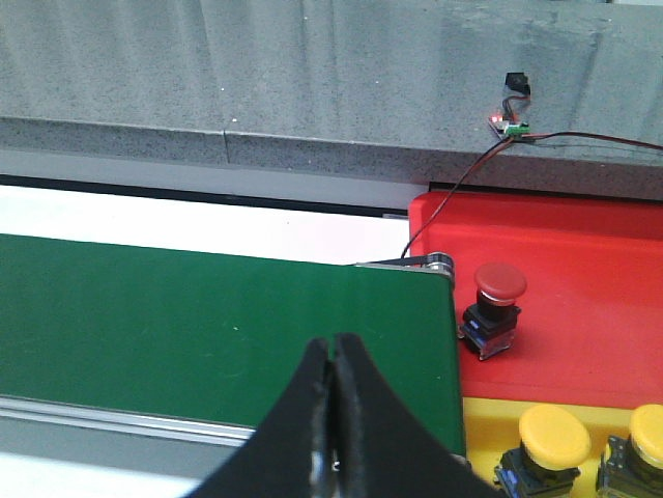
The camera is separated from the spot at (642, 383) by 402 millimeters.
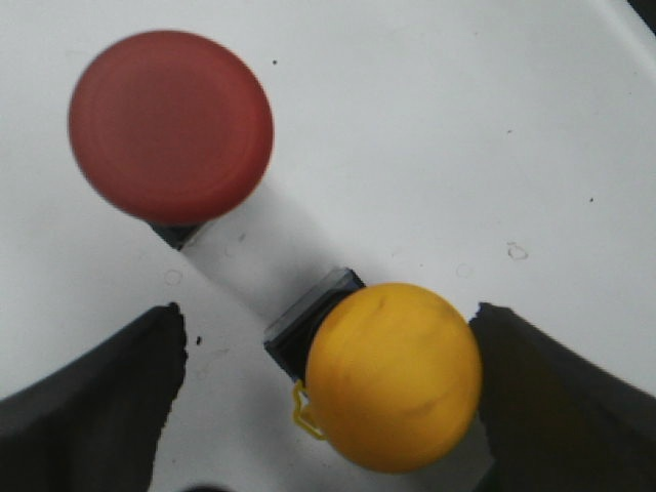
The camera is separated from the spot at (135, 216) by 98 millimeters.
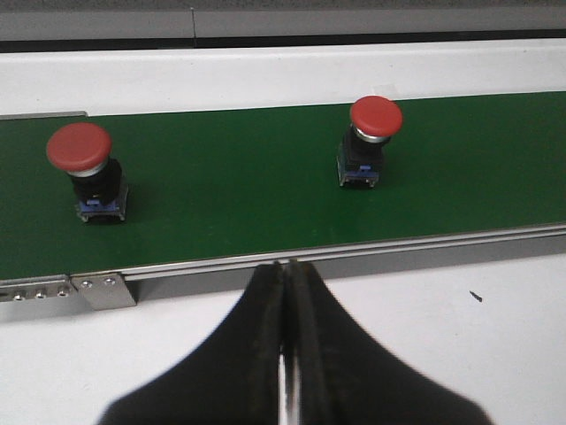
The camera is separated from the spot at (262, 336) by 80 millimeters.
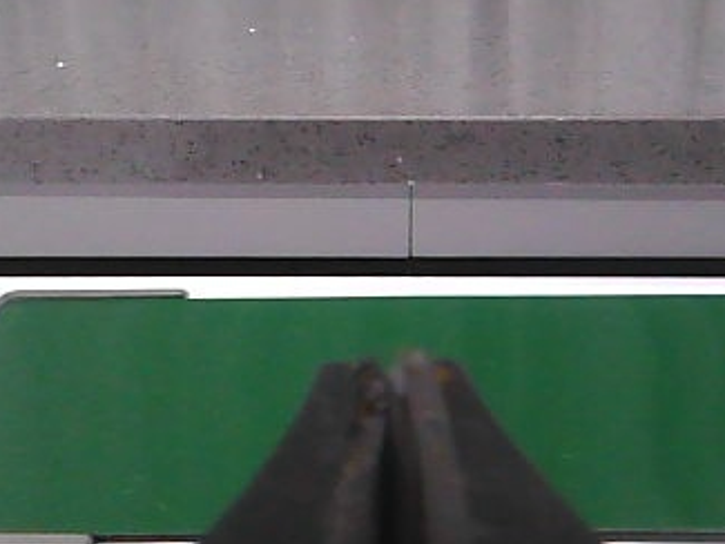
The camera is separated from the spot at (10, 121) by 589 millimeters.
